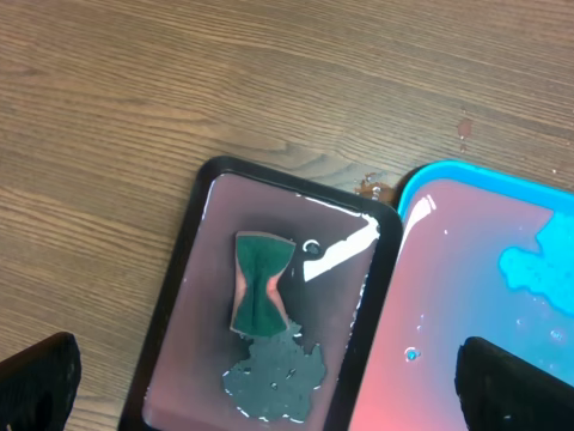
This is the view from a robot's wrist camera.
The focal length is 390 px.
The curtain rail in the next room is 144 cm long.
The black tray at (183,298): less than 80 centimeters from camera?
Yes
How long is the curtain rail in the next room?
The curtain rail in the next room is 144 cm long.
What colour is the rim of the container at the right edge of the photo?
Bright blue
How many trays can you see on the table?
Two trays
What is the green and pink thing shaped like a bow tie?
It looks like a sponge that is pinched in at the middle.
